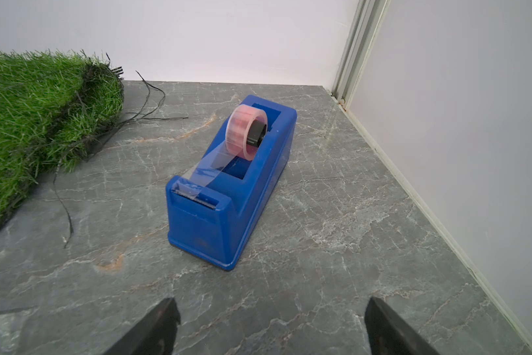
- offset from gripper axis to the blue tape dispenser: left: 3.2 centimeters, up: 1.5 centimeters
- TCP to the blue tape dispenser along tool axis: 9.5 centimeters
